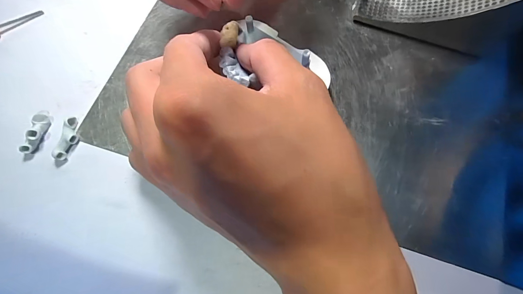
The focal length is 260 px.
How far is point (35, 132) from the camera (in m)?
0.154
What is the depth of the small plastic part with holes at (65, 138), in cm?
15.8
